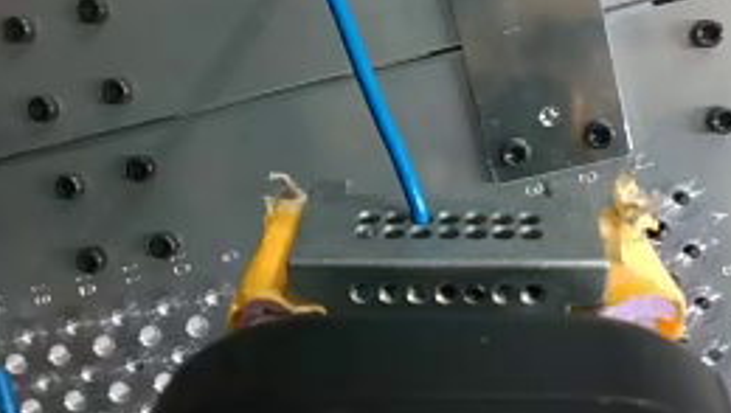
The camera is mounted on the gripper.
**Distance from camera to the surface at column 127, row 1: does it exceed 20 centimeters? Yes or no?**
Yes

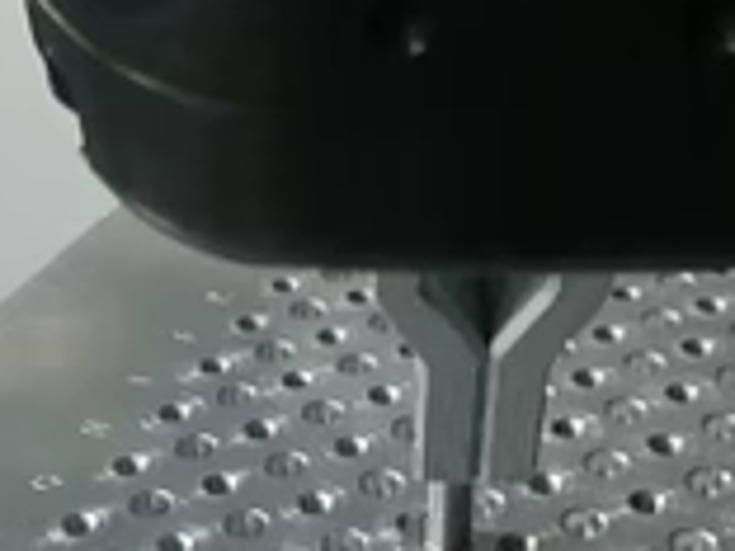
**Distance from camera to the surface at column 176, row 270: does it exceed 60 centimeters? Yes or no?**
No

